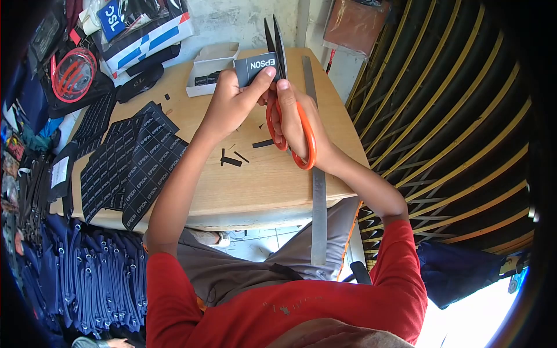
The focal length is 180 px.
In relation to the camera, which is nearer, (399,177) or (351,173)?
(351,173)

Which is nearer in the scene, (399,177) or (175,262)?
(175,262)

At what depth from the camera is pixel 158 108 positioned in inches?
16.78

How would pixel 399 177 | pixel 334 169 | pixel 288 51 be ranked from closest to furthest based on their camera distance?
pixel 334 169, pixel 288 51, pixel 399 177

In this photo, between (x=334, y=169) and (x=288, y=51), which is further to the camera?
(x=288, y=51)

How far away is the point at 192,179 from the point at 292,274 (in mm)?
342

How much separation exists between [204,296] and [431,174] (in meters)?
0.842

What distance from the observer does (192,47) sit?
1.776ft

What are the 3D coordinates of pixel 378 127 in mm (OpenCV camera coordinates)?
(519, -228, 705)

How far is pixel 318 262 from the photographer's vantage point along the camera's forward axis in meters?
0.273

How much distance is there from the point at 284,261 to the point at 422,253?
502 mm

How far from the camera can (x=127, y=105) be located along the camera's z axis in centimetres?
44.6

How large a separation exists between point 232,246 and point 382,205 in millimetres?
896

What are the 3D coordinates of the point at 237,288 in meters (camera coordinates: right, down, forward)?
(-0.082, 0.300, 0.401)

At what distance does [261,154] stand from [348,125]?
0.745 ft

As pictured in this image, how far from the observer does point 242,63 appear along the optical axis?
0.573 feet

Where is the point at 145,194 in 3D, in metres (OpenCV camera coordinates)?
(-0.271, 0.042, 0.323)

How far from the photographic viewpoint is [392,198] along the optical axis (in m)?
0.267

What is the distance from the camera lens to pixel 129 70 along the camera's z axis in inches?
17.52

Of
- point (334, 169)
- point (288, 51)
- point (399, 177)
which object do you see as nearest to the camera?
point (334, 169)

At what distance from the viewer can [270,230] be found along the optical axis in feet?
3.338

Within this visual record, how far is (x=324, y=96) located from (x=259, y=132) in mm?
212

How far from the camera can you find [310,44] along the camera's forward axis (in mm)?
555
